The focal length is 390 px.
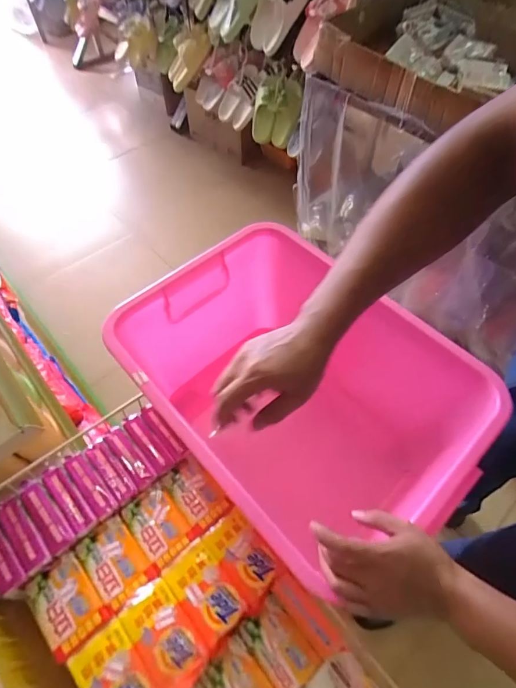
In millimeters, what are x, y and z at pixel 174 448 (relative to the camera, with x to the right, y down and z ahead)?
(-141, 175, 674)

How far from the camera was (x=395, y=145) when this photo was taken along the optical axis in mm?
1572

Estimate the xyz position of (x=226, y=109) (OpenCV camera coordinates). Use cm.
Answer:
(-14.0, -103.2, 168.0)

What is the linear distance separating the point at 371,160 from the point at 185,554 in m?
1.563

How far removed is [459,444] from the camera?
0.685m

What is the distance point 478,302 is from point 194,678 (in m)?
1.188

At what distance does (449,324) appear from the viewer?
4.017ft

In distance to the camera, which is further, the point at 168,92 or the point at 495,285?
the point at 168,92

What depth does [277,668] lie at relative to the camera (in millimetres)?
539

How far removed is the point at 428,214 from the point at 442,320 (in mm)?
966

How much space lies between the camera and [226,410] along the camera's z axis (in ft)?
1.274

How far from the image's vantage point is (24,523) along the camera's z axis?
584mm

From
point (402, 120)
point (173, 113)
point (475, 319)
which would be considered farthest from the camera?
point (173, 113)

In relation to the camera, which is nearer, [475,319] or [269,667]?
[269,667]

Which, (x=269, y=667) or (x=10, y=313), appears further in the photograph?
(x=10, y=313)

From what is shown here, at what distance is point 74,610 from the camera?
0.537 metres

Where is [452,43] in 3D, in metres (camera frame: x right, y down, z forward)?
(0.513, -0.793, 0.997)

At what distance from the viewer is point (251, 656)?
1.792ft

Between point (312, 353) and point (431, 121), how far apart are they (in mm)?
802

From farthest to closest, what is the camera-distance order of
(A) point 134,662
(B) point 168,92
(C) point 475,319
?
1. (B) point 168,92
2. (C) point 475,319
3. (A) point 134,662

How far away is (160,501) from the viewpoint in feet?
2.058

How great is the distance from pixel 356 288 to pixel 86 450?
52.5 centimetres

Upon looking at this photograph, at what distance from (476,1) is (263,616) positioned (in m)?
1.550
